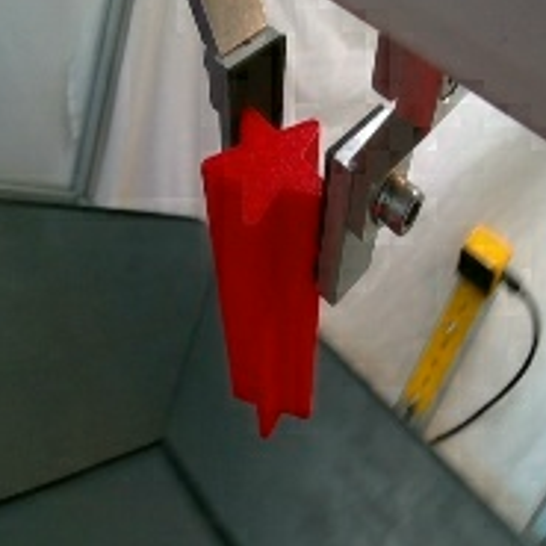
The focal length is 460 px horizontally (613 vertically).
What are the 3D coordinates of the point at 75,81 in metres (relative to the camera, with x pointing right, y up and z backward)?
(-0.404, 0.293, -0.954)

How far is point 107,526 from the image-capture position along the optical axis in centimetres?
43.6

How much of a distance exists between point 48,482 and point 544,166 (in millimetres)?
578

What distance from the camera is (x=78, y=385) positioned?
1.538 feet

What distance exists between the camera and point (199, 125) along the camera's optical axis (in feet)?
2.709

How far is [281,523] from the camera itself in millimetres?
479

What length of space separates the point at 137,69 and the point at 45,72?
183 mm

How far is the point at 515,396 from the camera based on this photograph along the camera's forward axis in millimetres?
534

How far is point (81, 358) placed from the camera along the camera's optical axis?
1.563 feet

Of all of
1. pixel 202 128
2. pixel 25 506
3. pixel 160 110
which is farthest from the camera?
pixel 160 110

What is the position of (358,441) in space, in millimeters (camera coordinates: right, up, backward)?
(95, -141, -509)

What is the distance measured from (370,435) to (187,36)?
0.608m

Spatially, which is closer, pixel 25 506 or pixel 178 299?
pixel 25 506

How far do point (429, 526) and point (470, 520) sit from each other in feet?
0.135

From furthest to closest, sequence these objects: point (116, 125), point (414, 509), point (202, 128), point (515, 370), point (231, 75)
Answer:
point (116, 125), point (202, 128), point (515, 370), point (414, 509), point (231, 75)

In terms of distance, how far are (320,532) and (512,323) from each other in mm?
290

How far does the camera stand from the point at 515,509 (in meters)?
0.526

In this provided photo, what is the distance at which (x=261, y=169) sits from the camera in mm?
126

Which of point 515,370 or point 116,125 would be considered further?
point 116,125

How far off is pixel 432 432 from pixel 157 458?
348mm

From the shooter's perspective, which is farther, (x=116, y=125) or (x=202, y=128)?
(x=116, y=125)

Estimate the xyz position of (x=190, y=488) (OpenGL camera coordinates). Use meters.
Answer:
(-0.094, -0.185, -0.514)

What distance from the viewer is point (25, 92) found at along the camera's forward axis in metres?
0.894
